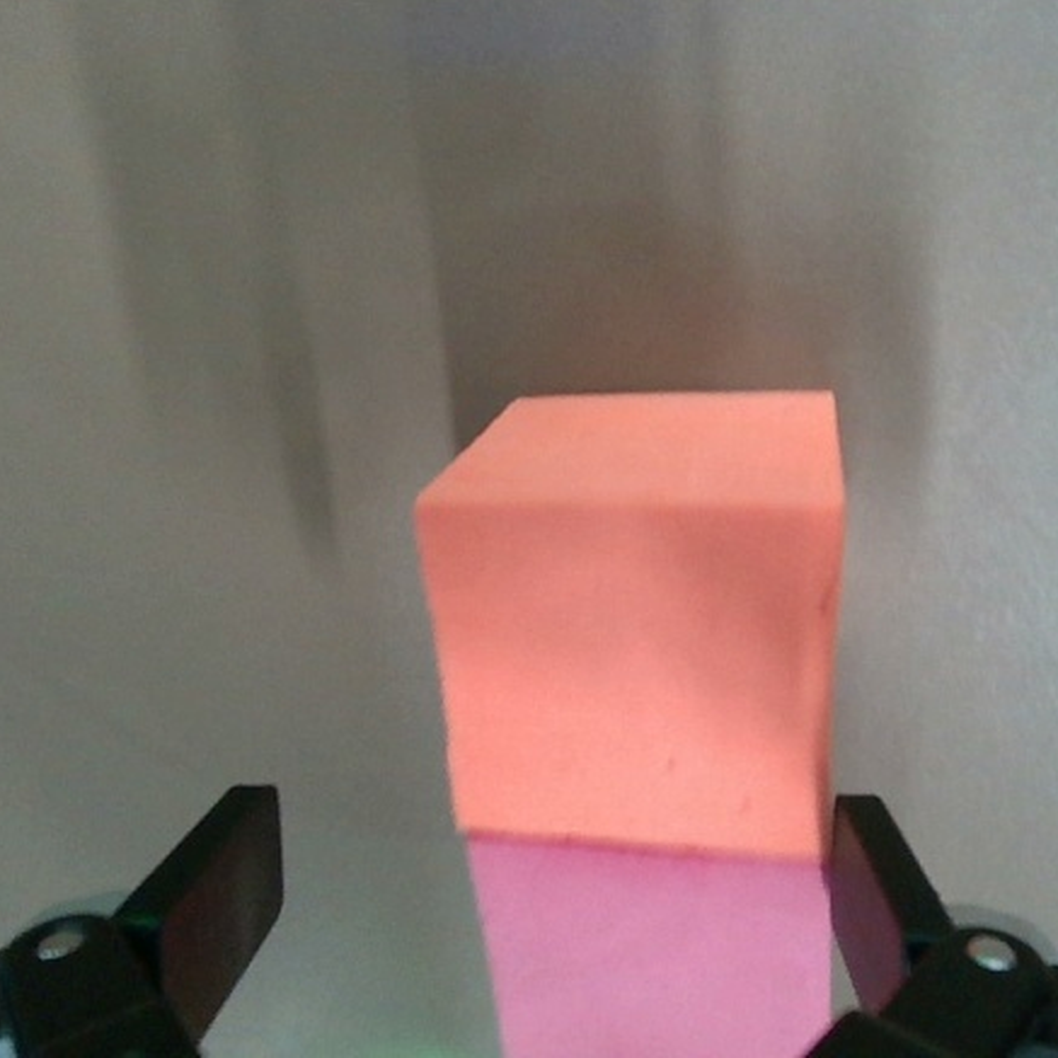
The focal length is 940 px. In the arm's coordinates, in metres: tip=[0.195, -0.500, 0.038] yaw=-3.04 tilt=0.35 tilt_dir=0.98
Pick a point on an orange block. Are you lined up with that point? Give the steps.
Orange block: pixel (635, 623)
Spot straight below the gripper: (558, 842)
Error right in the picture ~ 0.017 m
Error up in the picture ~ 0.053 m
Picture right, in the arm's axes = (cos(yaw), sin(yaw)) = (cos(-3.04), sin(-3.04)) = (-0.995, -0.101)
Picture up, in the arm's axes = (-sin(yaw), cos(yaw)) = (0.101, -0.995)
Move = error right * picture right + error up * picture up = 0.017 * (-0.995, -0.101) + 0.053 * (0.101, -0.995) = (-0.012, -0.054) m
New position = tip + move = (0.195, -0.500) + (-0.012, -0.054) = (0.183, -0.554) m
Distance to move = sqrt((-0.012)**2 + (-0.054)**2) = 0.055 m
Lined up (within 0.02 m)? 0.055 >= 0.02, so no
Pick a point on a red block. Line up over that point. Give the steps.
Red block: pixel (645, 964)
Spot straight below the gripper: (558, 842)
Error right in the picture ~ 0.018 m
Error up in the picture ~ -0.010 m
Picture right, in the arm's axes = (cos(yaw), sin(yaw)) = (cos(-3.04), sin(-3.04)) = (-0.995, -0.101)
Picture up, in the arm's axes = (-sin(yaw), cos(yaw)) = (0.101, -0.995)
Move = error right * picture right + error up * picture up = 0.018 * (-0.995, -0.101) + (-0.010) * (0.101, -0.995) = (-0.019, 0.008) m
New position = tip + move = (0.195, -0.500) + (-0.019, 0.008) = (0.176, -0.492) m
Distance to move = sqrt((-0.019)**2 + 0.008**2) = 0.021 m
Lined up before moving (within 0.02 m)? 0.021 >= 0.02, so no
